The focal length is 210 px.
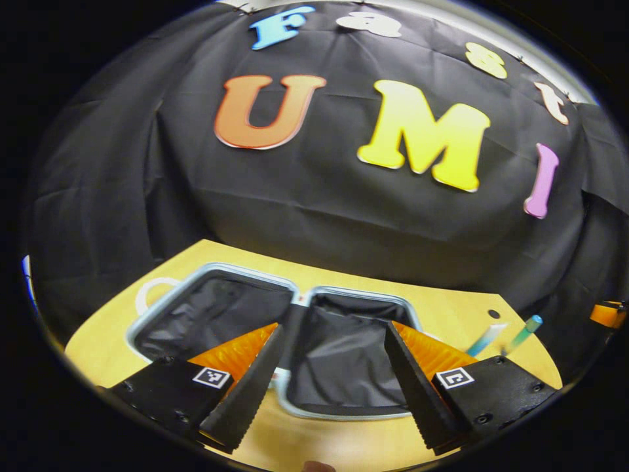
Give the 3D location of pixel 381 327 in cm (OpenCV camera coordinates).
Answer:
(12.7, 20.5, 35.6)

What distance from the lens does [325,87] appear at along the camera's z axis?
1.346ft

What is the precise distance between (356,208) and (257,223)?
26.8cm

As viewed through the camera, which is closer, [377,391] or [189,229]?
[377,391]

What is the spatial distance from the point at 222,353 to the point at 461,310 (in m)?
0.567

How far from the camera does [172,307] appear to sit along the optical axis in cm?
27.1

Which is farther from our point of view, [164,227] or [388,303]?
[164,227]

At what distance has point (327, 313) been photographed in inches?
15.11

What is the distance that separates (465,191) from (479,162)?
0.343 ft

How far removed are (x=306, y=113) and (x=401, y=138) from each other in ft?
0.807

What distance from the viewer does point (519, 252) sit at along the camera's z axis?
42.4 centimetres

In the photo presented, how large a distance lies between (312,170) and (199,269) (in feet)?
1.169

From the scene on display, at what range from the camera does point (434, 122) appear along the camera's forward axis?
1.238ft

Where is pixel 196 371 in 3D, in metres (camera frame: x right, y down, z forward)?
(-0.054, 0.065, 0.060)

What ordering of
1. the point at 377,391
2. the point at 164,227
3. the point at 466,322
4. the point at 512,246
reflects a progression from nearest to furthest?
the point at 377,391
the point at 466,322
the point at 512,246
the point at 164,227

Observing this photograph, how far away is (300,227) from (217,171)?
308 millimetres

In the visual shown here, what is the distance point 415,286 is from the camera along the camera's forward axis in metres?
0.531

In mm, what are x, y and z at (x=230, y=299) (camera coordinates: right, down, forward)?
(-153, 125, 335)

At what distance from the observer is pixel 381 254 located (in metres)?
0.522

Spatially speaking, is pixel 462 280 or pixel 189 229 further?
pixel 189 229

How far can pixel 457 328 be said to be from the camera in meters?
0.350

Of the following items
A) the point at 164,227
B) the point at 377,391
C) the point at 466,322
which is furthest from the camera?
the point at 164,227

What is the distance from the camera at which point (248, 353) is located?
0.095 metres
